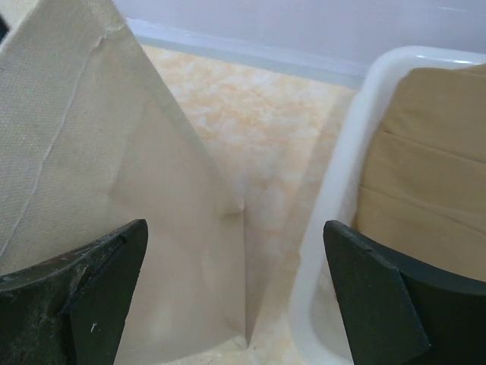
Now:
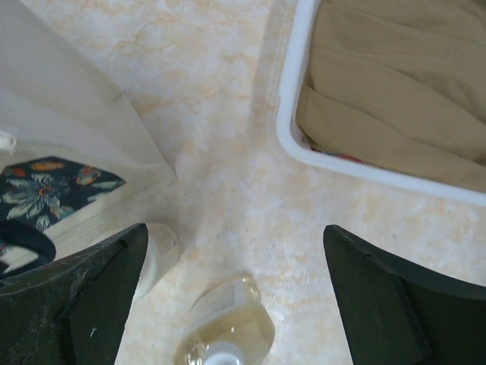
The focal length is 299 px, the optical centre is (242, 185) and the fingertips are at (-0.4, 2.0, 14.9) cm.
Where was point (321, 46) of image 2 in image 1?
[375, 187]
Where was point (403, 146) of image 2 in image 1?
out of view
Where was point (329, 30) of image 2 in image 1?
[389, 168]
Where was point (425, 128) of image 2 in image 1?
out of view
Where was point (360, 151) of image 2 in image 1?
out of view
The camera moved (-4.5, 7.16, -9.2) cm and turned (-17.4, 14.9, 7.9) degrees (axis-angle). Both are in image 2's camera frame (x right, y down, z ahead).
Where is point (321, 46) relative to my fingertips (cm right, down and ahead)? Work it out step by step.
Same point in image 1: (375, 187)
Lens distortion: small
With the camera's turn undone = (375, 187) rotated by (17.4, -14.9, -7.9) degrees = (287, 84)
Shift in y = 84 - 46 = 38 px
Pixels from centre = 84 - 185 = -101 px
Depth = (focal length · move down - pixels from centre · move ahead) / shift = (299 · 7.16 - (-101) · (-9.2)) / 38 = (2140.84 - 929.2) / 38 = 1211.64 / 38 = 31.9 cm
Right of the camera ≈ 8.5 cm
Down from the camera ≈ -14.9 cm
From the fingertips = (right, down, depth) - fingertips = (8.5, -14.9, 31.9) - (-0.4, 2.0, 14.9) = (8.9, -16.9, 17.0) cm
Between the fingers? no
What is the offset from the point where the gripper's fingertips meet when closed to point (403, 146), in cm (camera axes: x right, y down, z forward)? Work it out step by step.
Same point in image 1: out of view, so can't triangulate
Depth ≈ 30.2 cm
Right of the camera = (x - centre x) · depth / focal length = (403 - 242) · 30.2 / 299 = 16.3 cm
Down from the camera = (y - centre y) · depth / focal length = (146 - 185) · 30.2 / 299 = -3.9 cm
From the fingertips = (right, down, depth) - fingertips = (16.3, -3.9, 30.2) - (-0.4, 2.0, 14.9) = (16.7, -5.9, 15.3) cm
Between the fingers? no
